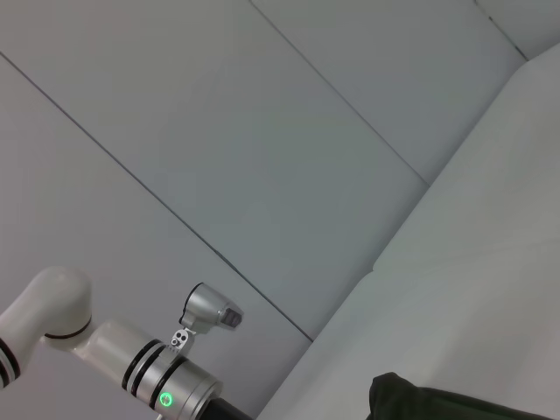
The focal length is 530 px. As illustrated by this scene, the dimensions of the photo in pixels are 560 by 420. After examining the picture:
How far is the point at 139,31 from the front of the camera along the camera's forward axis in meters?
0.92

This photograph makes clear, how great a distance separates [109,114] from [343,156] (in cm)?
42.0

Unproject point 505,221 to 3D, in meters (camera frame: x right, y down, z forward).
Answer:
(0.282, 0.012, 0.683)

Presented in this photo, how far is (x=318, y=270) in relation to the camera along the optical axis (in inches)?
37.28

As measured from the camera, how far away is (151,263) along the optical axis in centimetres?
86.1

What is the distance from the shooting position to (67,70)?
0.87m

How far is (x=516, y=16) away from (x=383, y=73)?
30.8 cm

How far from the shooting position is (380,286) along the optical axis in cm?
85.4

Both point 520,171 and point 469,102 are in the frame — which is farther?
point 469,102

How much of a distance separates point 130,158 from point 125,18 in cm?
24.5

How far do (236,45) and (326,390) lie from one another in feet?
2.02

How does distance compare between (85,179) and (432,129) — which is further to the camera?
(432,129)

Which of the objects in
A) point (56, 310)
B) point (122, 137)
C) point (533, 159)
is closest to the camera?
point (56, 310)

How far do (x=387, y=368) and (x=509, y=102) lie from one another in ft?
2.08

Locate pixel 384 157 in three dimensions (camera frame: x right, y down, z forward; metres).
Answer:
(0.192, -0.107, 1.025)

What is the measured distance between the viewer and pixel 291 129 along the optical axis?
975mm

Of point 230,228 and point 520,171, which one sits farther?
point 230,228

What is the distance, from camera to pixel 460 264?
2.279ft

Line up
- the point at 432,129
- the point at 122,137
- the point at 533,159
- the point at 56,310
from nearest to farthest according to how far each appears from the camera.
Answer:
the point at 56,310 < the point at 533,159 < the point at 122,137 < the point at 432,129

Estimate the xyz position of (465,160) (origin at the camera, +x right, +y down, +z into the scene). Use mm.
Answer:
(330, -95, 978)

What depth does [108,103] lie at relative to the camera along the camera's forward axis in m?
0.88

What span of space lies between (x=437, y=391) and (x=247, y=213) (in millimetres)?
490

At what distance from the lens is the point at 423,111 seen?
1.07 m
